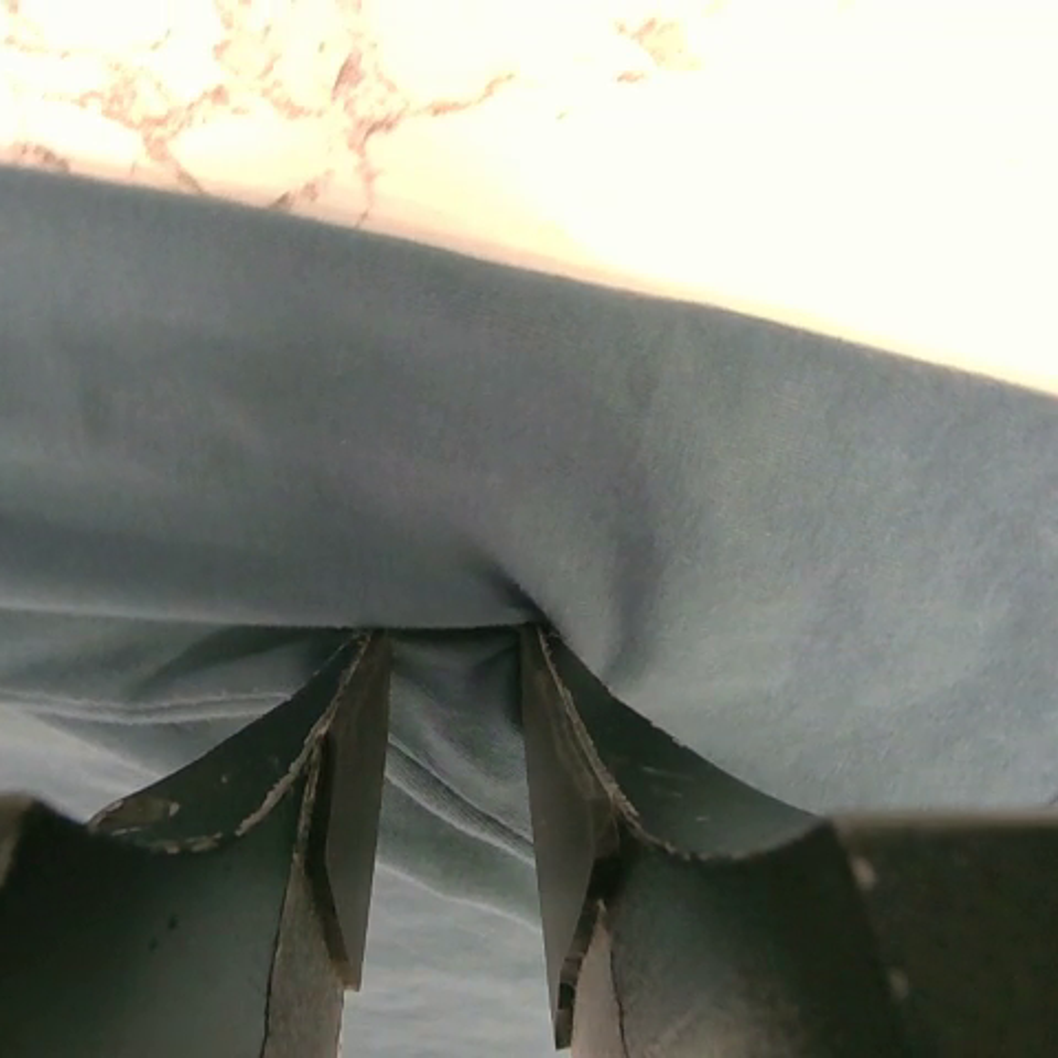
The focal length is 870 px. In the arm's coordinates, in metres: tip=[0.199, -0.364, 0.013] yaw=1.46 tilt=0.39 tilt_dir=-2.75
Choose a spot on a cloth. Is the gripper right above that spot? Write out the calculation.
Cloth: pixel (100, 450)
Spot straight below the gripper: (454, 634)
Gap right in the picture: about -0.058 m
Gap up in the picture: about 0.033 m
Picture right, in the arm's axes = (cos(yaw), sin(yaw)) = (cos(1.46), sin(1.46)) = (0.111, 0.994)
Picture up, in the arm's axes = (-sin(yaw), cos(yaw)) = (-0.994, 0.111)
Move = gap right * picture right + gap up * picture up = -0.058 * (0.111, 0.994) + 0.033 * (-0.994, 0.111) = (-0.039, -0.054) m
Goal = tip + move = (0.199, -0.364) + (-0.039, -0.054) = (0.160, -0.418) m
Length of the move = sqrt((-0.039)^2 + (-0.054)^2) = 0.067 m
Lined up (within 0.02 m)? 0.067 >= 0.02, so no
